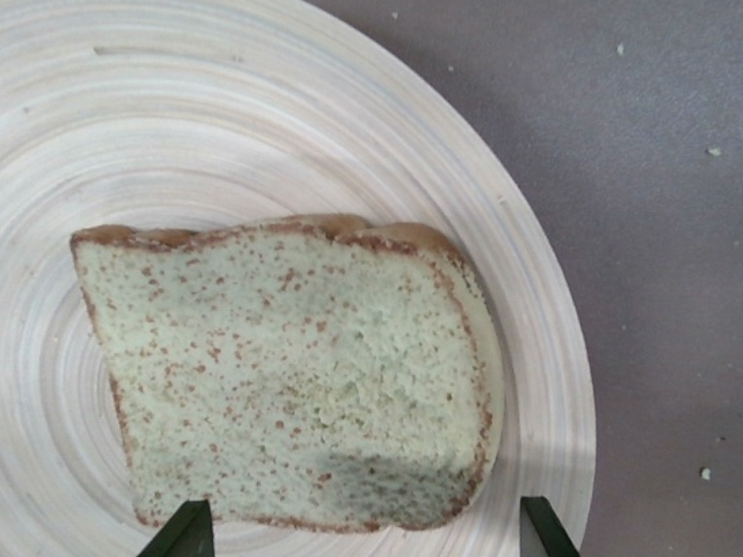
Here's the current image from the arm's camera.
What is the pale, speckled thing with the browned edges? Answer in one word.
Bread
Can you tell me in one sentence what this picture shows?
A slice of bread with brown specks rests on a round, whitish plate with a swirled pattern, on a dark surface dotted with a few crumbs, with the dark tips of a gripper at the bottom edge.
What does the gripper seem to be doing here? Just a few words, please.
Handling food
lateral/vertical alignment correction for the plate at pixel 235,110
4.1 centimetres left, 12.4 centimetres up
